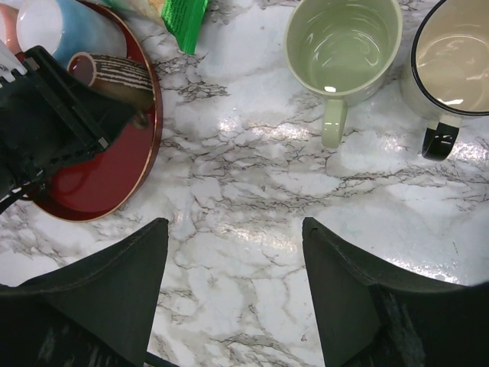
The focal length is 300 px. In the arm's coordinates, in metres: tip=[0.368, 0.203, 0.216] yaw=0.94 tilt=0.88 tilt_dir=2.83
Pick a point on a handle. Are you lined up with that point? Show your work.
Handle: at (337, 108)
Going straight down, the gripper lands at: (304, 193)
Error right in the image: about 0.040 m
Error up in the image: about 0.075 m
Image right, in the arm's axes = (cos(yaw), sin(yaw)) = (cos(0.94), sin(0.94)) = (0.590, 0.808)
Image up, in the arm's axes = (-sin(yaw), cos(yaw)) = (-0.808, 0.590)
Move = error right * image right + error up * image up = 0.040 * (0.590, 0.808) + 0.075 * (-0.808, 0.590) = (-0.037, 0.077) m
New position = tip + move = (0.368, 0.203) + (-0.037, 0.077) = (0.331, 0.280) m
Distance to move = sqrt((-0.037)^2 + 0.077^2) = 0.085 m
Lined up (within 0.02 m)? 0.085 >= 0.02, so no
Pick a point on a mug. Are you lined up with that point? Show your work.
Mug: at (341, 42)
Going straight down, the gripper lands at: (304, 193)
Error right in the image: about 0.041 m
Error up in the image: about 0.156 m
Image right, in the arm's axes = (cos(yaw), sin(yaw)) = (cos(0.94), sin(0.94)) = (0.590, 0.808)
Image up, in the arm's axes = (-sin(yaw), cos(yaw)) = (-0.808, 0.590)
Move = error right * image right + error up * image up = 0.041 * (0.590, 0.808) + 0.156 * (-0.808, 0.590) = (-0.102, 0.125) m
New position = tip + move = (0.368, 0.203) + (-0.102, 0.125) = (0.266, 0.328) m
Distance to move = sqrt((-0.102)^2 + 0.125^2) = 0.161 m
Lined up (within 0.02 m)? 0.161 >= 0.02, so no
